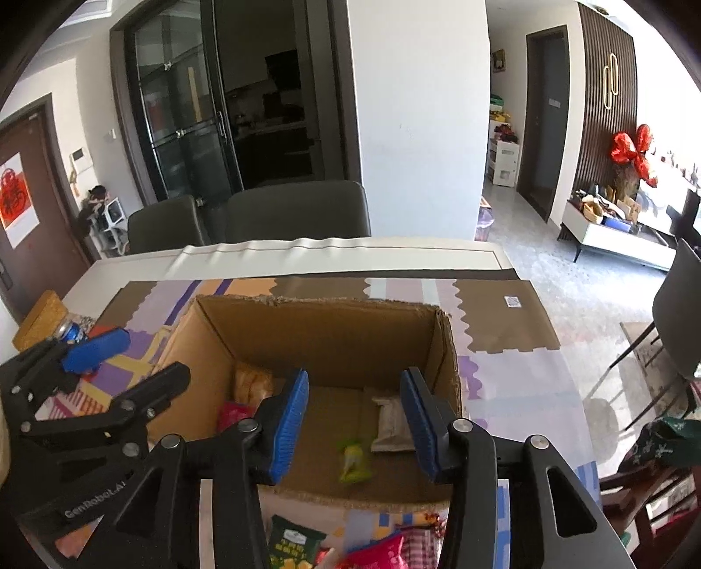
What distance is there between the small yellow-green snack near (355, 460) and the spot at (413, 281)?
It's about 313 mm.
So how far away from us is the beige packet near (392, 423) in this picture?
It's 246 mm away.
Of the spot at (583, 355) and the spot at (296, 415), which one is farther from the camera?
The spot at (583, 355) sits farther back.
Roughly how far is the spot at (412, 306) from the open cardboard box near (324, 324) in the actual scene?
76 mm
